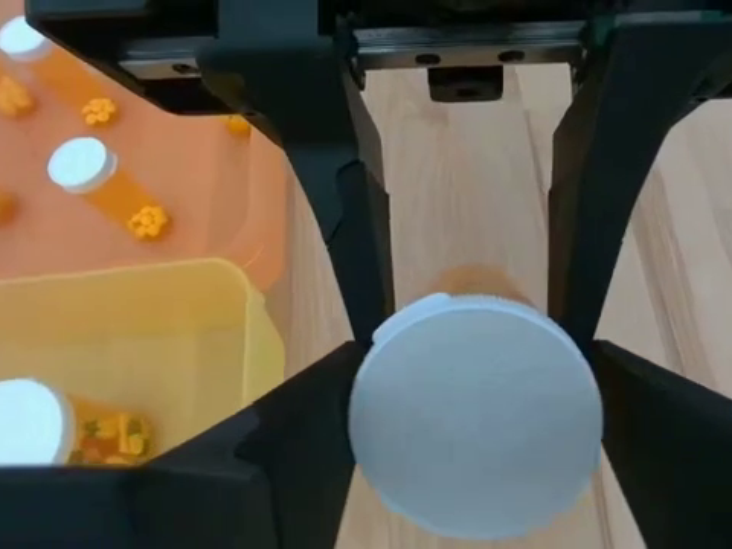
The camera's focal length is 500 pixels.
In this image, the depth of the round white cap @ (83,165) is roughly 22 cm.
